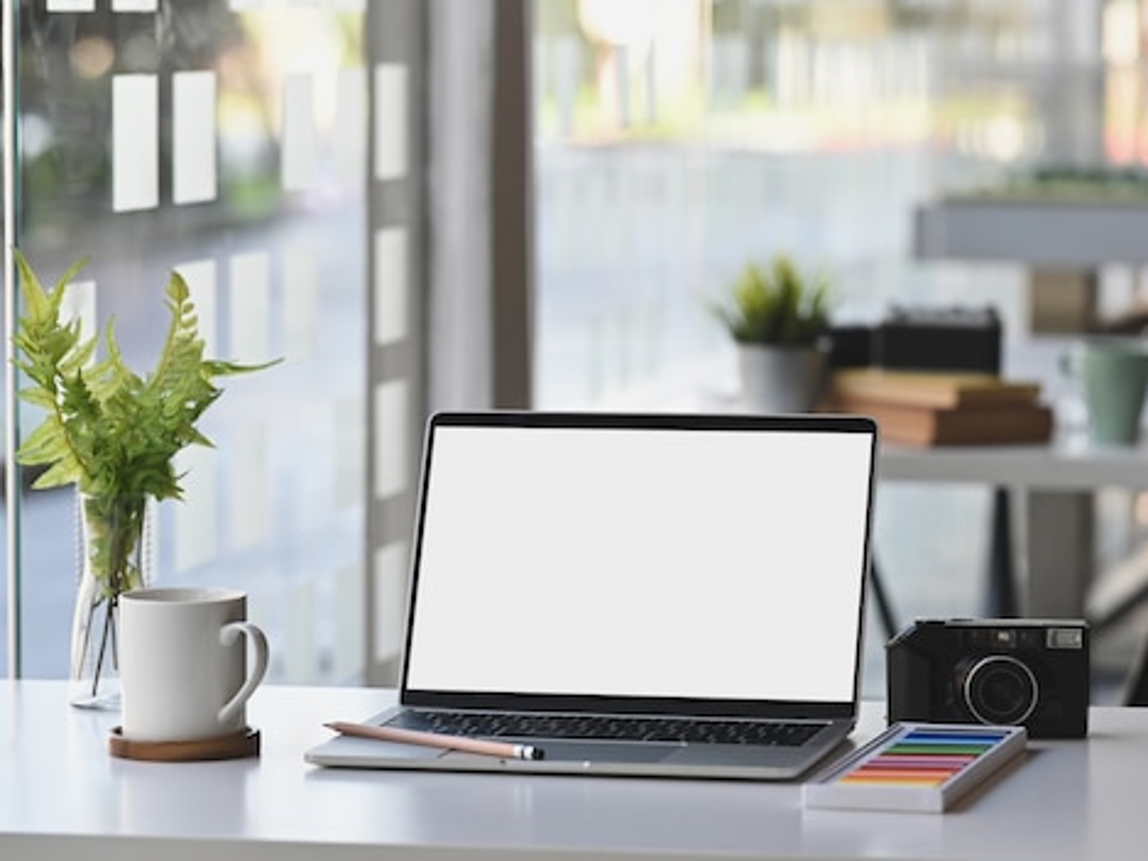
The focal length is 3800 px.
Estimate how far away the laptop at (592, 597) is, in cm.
249.8
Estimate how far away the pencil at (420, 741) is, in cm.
238.8
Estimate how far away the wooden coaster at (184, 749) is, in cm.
239.2
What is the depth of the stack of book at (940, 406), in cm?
412.3
